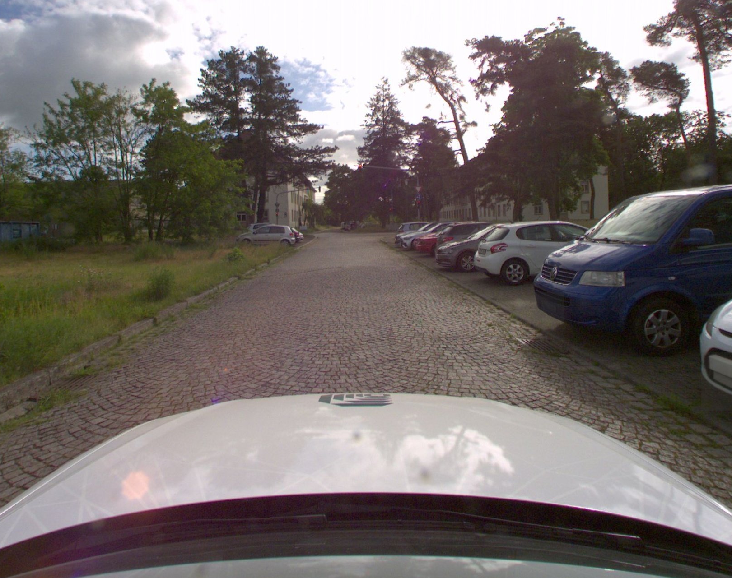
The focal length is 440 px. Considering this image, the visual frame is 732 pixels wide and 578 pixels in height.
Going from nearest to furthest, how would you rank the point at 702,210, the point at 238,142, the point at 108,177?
the point at 702,210, the point at 108,177, the point at 238,142

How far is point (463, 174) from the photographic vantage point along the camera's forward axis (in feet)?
93.2

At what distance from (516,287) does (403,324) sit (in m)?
4.83

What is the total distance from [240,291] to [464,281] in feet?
18.7

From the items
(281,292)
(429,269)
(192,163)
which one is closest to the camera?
(281,292)

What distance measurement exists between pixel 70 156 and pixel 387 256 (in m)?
21.2

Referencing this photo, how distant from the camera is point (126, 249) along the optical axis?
75.8 feet

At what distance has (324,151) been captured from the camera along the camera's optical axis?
46266 millimetres

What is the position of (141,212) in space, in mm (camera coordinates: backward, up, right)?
(-25724, 4568, -13678)

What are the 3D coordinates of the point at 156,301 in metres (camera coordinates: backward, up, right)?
(-8.33, -0.22, -4.01)

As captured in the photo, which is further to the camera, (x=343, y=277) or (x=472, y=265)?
(x=472, y=265)

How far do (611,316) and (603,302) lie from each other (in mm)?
185

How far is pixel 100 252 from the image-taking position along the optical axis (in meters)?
21.5

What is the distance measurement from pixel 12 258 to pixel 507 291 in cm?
2107

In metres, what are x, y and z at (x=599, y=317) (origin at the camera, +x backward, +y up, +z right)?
(-5.29, -0.30, 2.70)

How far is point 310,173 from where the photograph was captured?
1759 inches

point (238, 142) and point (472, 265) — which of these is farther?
point (238, 142)

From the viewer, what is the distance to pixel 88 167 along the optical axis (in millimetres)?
23768

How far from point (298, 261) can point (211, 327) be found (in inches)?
462

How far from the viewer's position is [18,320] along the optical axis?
5790 mm

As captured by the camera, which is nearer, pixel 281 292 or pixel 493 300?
pixel 493 300

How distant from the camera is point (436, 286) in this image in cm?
1060

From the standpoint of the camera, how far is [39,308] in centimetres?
708
